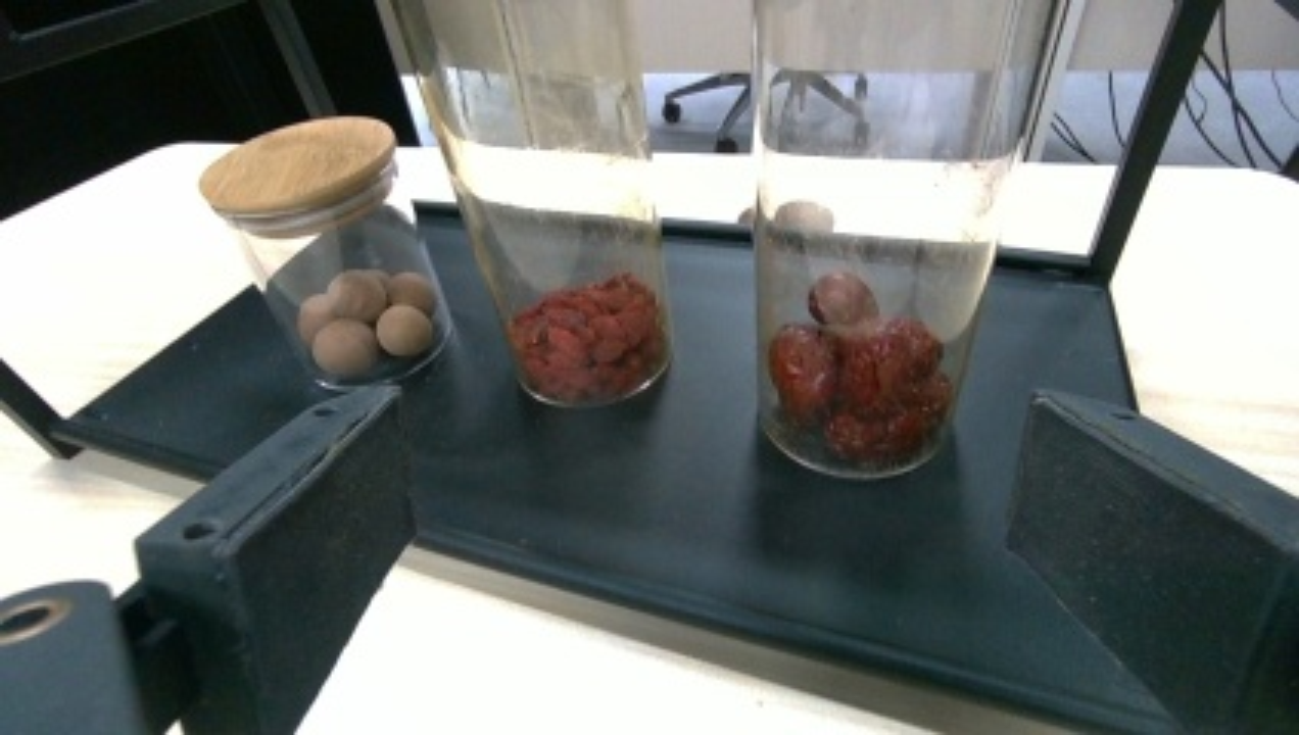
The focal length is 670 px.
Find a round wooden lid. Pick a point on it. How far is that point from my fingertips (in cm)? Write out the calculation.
Where the fingertips would meet: pixel (701, 407), depth ≈ 11.2 cm
Round wooden lid: pixel (304, 163), depth ≈ 23.2 cm
Forward = object depth - fingertip depth = 23.2 - 11.2 = 12.0 cm
Right of the fingertips ≈ -12.9 cm
Down from the fingertips ≈ -7.8 cm
Straight-line distance = √(forward² + right² + down²) = √(12.0² + (-12.9)² + (-7.8)²) = 19.3 cm
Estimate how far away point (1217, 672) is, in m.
0.065
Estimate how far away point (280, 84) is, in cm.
138.2
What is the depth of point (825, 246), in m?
0.165
